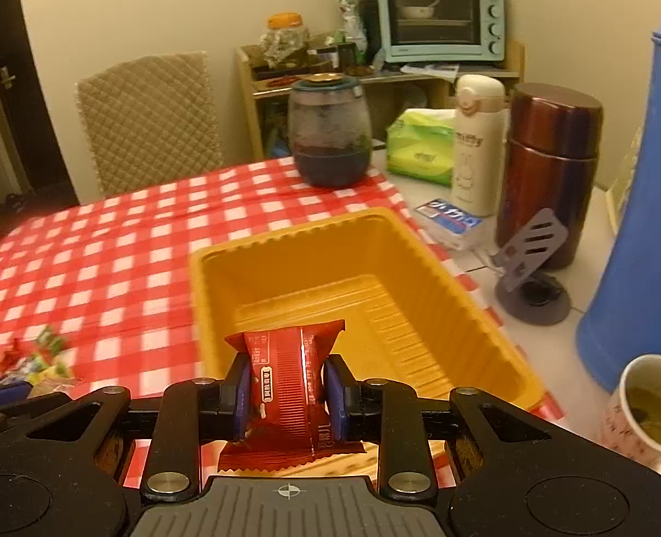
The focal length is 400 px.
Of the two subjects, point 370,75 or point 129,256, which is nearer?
point 129,256

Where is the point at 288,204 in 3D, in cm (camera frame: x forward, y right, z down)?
(58.4, -5.9, -9.2)

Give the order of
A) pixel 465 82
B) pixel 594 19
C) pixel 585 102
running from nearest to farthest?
pixel 585 102, pixel 465 82, pixel 594 19

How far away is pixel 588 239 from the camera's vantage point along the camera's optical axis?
0.478 metres

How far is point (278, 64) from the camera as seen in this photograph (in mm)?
1131

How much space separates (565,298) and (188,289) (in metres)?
0.418

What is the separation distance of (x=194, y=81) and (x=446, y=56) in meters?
0.784

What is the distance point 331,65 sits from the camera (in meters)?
1.077

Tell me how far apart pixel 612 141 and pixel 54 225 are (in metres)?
1.299

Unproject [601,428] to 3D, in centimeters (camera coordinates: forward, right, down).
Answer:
(24.4, 20.8, 11.9)

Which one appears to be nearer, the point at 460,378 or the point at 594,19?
the point at 460,378

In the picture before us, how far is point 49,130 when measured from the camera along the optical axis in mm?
2448

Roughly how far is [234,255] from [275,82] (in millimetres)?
851

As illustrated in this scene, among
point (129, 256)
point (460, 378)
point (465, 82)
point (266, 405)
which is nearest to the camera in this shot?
point (266, 405)

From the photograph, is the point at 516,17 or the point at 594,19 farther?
the point at 516,17

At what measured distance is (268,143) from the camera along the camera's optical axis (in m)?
1.173

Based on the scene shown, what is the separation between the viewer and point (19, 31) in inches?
77.56

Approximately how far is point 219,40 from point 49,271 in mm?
1057

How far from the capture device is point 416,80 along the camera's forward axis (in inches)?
46.04

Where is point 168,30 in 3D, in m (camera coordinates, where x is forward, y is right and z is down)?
(1.140, -0.526, -0.807)

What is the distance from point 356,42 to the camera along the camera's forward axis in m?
1.163

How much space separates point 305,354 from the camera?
0.126 m

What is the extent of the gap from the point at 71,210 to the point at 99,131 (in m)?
0.561
